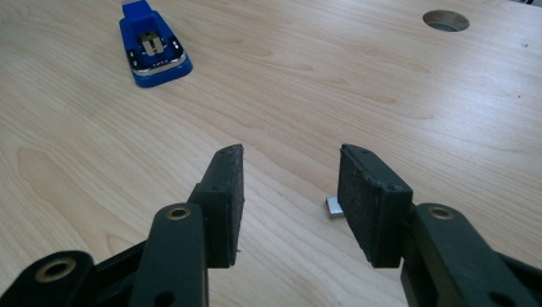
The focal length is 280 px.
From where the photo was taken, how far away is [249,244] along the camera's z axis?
17.2cm

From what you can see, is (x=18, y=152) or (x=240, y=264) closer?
(x=240, y=264)

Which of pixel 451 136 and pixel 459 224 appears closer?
pixel 459 224

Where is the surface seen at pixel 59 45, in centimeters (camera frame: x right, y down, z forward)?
(-25.0, -13.0, 32.8)

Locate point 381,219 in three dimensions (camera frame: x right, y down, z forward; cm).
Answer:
(3.1, 1.8, 7.6)

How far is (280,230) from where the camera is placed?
0.579ft

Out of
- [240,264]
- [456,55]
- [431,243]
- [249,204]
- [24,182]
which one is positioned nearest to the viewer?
[431,243]

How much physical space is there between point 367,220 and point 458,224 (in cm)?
2.3

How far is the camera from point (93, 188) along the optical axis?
0.204m

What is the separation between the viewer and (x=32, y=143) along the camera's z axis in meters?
0.235

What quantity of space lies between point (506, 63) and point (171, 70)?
12.61 inches

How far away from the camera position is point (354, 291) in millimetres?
153

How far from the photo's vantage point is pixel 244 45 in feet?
1.003

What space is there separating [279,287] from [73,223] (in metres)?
0.146

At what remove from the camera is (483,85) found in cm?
24.5

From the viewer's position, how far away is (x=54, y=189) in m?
0.206

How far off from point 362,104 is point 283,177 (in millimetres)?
101

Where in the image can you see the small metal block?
(334,207)
